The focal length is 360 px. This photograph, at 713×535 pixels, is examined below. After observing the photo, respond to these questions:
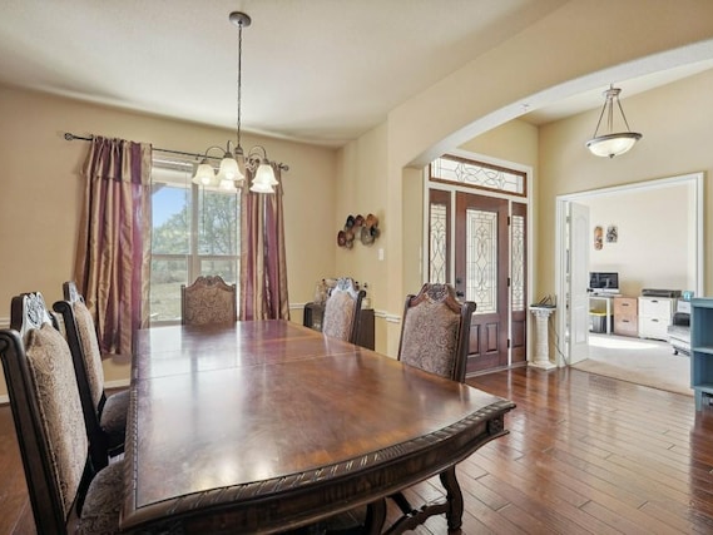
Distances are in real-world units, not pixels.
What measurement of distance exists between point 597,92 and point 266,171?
3606mm

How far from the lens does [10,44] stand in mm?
2389

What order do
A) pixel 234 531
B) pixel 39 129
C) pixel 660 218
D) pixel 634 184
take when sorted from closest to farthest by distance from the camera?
1. pixel 234 531
2. pixel 39 129
3. pixel 634 184
4. pixel 660 218

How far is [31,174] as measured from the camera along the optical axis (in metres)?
3.11

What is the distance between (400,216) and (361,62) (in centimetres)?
138

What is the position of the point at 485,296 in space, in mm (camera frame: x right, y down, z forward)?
(1531, 343, 4327)

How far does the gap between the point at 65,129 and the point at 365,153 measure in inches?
116

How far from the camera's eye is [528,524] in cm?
173

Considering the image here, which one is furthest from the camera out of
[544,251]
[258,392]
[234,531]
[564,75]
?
[544,251]

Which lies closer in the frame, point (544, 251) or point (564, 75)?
point (564, 75)

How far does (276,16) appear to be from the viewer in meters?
2.17

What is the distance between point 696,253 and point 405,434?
404cm

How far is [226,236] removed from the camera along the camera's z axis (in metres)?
3.98

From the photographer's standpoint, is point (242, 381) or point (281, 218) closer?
point (242, 381)

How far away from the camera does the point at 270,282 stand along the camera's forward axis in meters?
4.07

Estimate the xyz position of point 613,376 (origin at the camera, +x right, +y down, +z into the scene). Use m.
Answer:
(2.90, 1.23, 4.16)

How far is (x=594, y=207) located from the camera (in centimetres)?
786

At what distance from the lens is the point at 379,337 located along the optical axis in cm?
381

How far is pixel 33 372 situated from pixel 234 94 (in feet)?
9.66

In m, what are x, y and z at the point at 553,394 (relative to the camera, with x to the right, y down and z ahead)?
(1.89, 1.22, 3.53)

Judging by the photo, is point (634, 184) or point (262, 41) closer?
point (262, 41)

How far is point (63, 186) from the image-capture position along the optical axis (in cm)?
323

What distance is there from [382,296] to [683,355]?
4566 millimetres
